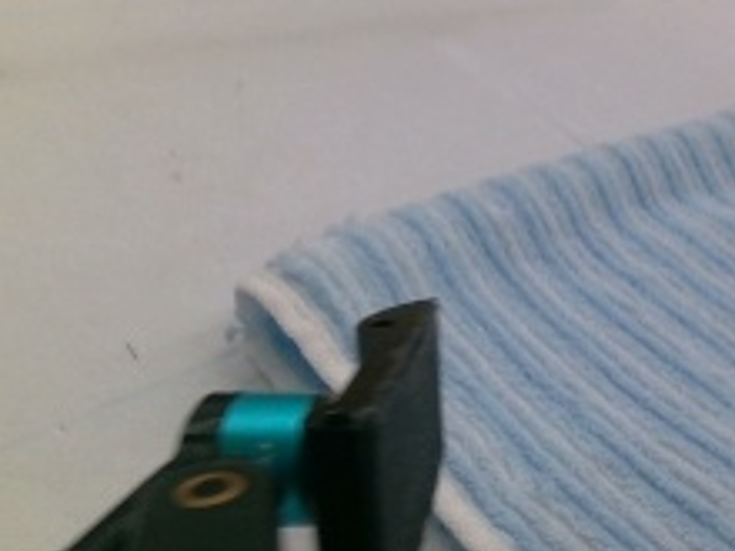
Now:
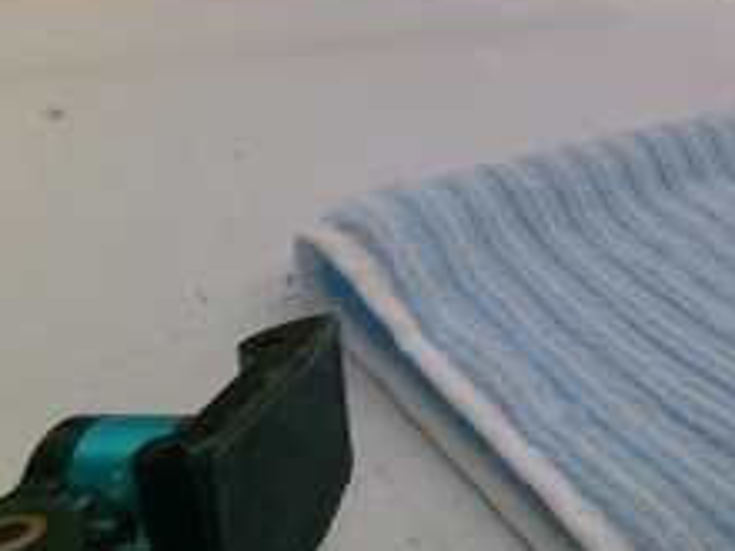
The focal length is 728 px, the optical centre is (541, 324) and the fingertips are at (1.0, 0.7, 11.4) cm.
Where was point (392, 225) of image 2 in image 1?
[343, 273]
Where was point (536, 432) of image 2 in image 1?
[502, 512]
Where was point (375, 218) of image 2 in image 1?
[325, 266]
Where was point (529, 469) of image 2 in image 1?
out of view
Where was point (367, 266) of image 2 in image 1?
[315, 325]
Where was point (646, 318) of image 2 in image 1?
[621, 365]
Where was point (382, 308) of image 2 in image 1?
[331, 375]
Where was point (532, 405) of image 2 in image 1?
[498, 480]
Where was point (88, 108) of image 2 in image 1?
[4, 121]
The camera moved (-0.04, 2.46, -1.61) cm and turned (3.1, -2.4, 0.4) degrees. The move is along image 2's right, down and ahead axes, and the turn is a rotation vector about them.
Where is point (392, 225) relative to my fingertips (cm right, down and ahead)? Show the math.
Same point in image 1: (343, 273)
Lens distortion: small
Corrected for the turn = (343, 273) rotated by (-3.1, 2.4, -0.4) degrees = (376, 314)
Parallax in y = 314 − 225 = 89 px
Pixels from centre = 314 − 324 = -10 px
Depth = (focal length × move down − pixels from centre × move ahead) ÷ parallax = (728 × 2.46 − (-10) × (-1.61)) ÷ 89 = (1790.88 − 16.1) ÷ 89 = 1774.78 ÷ 89 = 19.9 cm
Right of the camera = (x − centre x) × depth ÷ focal length = (392 − 541) × 19.9 ÷ 728 = -4.1 cm
Down from the camera = (y − centre y) × depth ÷ focal length = (225 − 324) × 19.9 ÷ 728 = -2.7 cm
From the fingertips = (right, down, depth) − fingertips = (-4.1, -2.7, 19.9) − (1.0, 0.7, 11.4) = (-5.1, -3.4, 8.5) cm
Between the fingers? no
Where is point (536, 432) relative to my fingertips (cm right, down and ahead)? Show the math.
Same point in image 1: (502, 512)
Lens distortion: small
Corrected for the turn = (502, 512) rotated by (-3.1, 2.4, -0.4) degrees = (534, 555)
Parallax in y = 555 − 432 = 123 px
Pixels from centre = 555 − 324 = 231 px
Depth = (focal length × move down − pixels from centre × move ahead) ÷ parallax = (728 × 2.46 − 231 × (-1.61)) ÷ 123 = (1790.88 − (-371.91)) ÷ 123 = 2162.79 ÷ 123 = 17.6 cm
Right of the camera = (x − centre x) × depth ÷ focal length = (536 − 541) × 17.6 ÷ 728 = -0.1 cm
Down from the camera = (y − centre y) × depth ÷ focal length = (432 − 324) × 17.6 ÷ 728 = 2.6 cm
From the fingertips = (right, down, depth) − fingertips = (-0.1, 2.6, 17.6) − (1.0, 0.7, 11.4) = (-1.1, 1.9, 6.2) cm
Between the fingers? no
